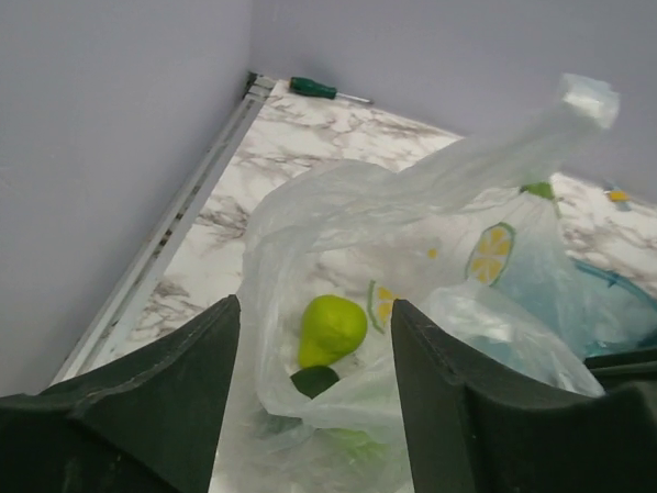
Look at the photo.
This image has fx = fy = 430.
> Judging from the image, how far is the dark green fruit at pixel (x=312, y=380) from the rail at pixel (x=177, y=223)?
About 29.3 cm
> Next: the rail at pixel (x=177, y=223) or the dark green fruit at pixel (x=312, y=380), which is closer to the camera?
The dark green fruit
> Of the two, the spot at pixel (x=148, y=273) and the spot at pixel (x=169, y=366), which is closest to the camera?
The spot at pixel (x=169, y=366)
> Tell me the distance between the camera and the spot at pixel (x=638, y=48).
About 63.7 cm
